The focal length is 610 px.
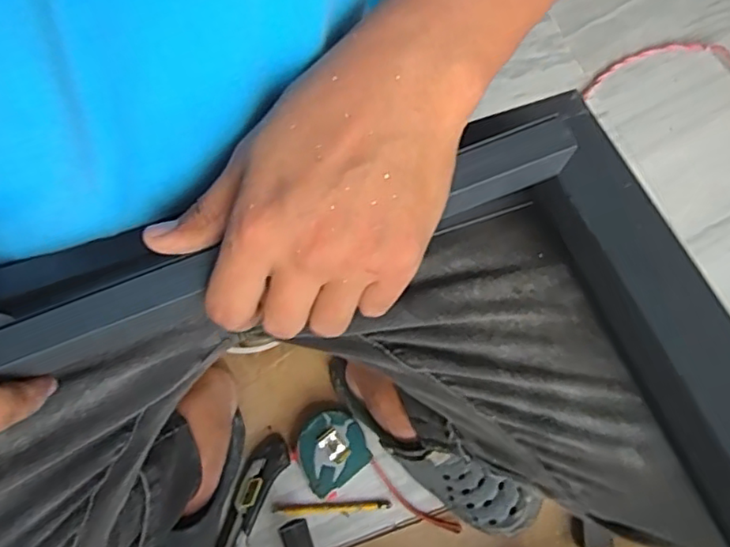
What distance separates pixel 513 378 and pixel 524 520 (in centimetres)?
37.6

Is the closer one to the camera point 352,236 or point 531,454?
point 352,236

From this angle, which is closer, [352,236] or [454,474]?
[352,236]

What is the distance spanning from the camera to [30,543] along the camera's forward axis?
1.097 ft

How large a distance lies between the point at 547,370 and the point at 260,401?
0.457 meters

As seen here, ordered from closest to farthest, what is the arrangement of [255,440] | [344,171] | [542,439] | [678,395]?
[344,171] → [678,395] → [542,439] → [255,440]

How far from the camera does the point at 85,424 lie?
351 mm

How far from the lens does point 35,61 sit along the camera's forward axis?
0.222 meters

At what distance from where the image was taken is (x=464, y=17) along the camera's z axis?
0.764ft

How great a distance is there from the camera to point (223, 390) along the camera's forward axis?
651 millimetres

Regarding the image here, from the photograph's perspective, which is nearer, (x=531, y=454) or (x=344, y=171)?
(x=344, y=171)

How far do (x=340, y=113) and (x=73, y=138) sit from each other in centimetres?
10.8

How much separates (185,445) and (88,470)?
0.197m

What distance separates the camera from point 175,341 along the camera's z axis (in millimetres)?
374

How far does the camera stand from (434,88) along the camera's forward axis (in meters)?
0.233

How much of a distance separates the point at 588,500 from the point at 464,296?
0.126 meters

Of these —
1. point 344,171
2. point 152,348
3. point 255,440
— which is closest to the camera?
point 344,171

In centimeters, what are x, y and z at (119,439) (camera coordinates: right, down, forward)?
(-15.1, 10.2, 37.9)

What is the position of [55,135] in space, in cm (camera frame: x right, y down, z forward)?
(-12.4, -5.5, 24.6)

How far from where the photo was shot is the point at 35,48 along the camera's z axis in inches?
8.54

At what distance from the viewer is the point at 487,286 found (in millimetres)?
342

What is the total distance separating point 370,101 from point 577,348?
17.4 cm

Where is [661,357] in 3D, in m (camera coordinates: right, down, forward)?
(0.125, 0.035, 0.258)
